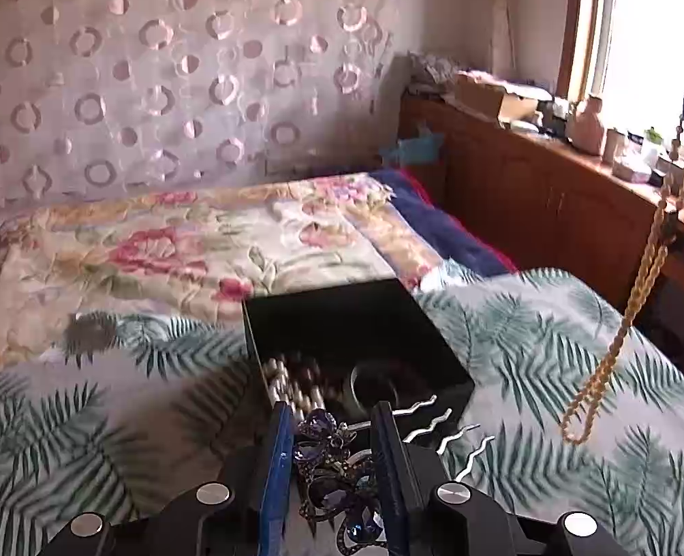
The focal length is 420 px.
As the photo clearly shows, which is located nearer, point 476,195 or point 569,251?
point 569,251

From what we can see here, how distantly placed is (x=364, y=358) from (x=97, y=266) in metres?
0.885

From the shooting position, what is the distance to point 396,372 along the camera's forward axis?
0.309 meters

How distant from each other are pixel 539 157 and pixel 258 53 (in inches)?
52.39

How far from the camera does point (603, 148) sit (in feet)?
4.559

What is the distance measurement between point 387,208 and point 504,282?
35.45 inches

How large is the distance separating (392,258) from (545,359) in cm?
71.8

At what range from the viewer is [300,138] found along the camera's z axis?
2.071m

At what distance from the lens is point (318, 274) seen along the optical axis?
0.970 metres

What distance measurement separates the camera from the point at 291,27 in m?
1.743

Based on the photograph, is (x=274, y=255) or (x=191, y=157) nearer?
(x=274, y=255)

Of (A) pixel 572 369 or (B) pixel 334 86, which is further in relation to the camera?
(B) pixel 334 86

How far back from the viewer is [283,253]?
1.049 metres

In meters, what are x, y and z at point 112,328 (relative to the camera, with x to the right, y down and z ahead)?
(-0.417, 0.086, 0.678)

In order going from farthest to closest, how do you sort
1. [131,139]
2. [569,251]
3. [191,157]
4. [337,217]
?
[191,157] → [131,139] → [569,251] → [337,217]

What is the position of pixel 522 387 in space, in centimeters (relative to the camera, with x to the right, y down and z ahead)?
(15.5, 9.1, 32.4)

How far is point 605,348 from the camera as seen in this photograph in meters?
0.372

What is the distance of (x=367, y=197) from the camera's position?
1382 millimetres

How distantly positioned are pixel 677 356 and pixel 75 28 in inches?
110.78

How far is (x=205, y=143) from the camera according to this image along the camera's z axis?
6.239ft

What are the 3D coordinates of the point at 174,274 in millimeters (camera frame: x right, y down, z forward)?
(-390, -11, 926)

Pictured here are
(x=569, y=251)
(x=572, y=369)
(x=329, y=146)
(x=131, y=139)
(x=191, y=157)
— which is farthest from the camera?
(x=329, y=146)

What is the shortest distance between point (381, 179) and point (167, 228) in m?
0.776
